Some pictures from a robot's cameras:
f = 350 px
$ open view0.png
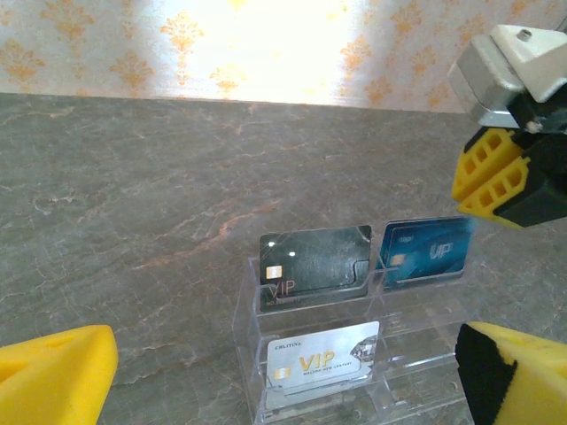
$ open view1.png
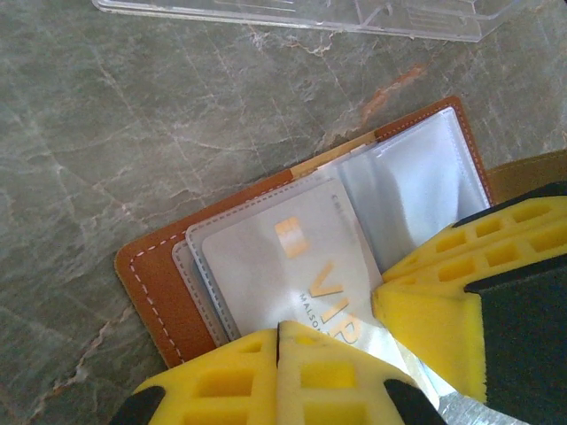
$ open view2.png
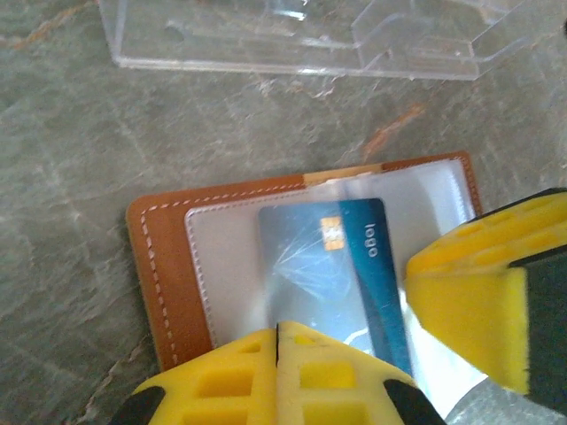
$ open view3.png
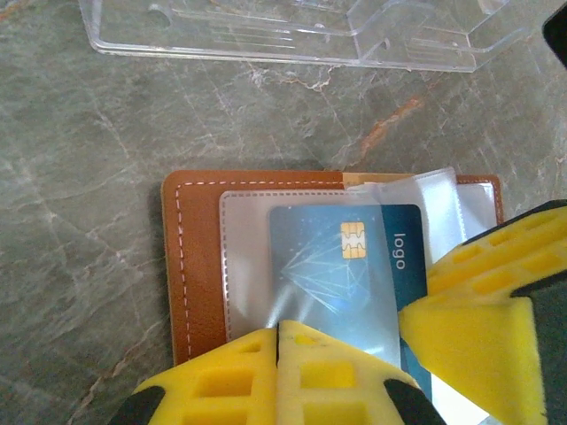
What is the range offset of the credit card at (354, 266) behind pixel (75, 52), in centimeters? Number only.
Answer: 2.0
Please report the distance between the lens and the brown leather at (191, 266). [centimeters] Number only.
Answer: 8.7
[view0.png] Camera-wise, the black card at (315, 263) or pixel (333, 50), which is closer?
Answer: black card at (315, 263)
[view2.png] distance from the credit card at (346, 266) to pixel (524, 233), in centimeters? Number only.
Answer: 6.0
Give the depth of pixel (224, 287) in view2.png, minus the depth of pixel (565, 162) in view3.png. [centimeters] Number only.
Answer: -15.6
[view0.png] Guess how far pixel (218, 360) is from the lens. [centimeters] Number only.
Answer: 27.9
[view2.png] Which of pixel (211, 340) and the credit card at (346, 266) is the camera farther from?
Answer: credit card at (346, 266)
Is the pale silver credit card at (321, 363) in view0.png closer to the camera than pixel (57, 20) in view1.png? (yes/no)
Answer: no
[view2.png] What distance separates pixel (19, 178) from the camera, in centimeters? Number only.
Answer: 8.2
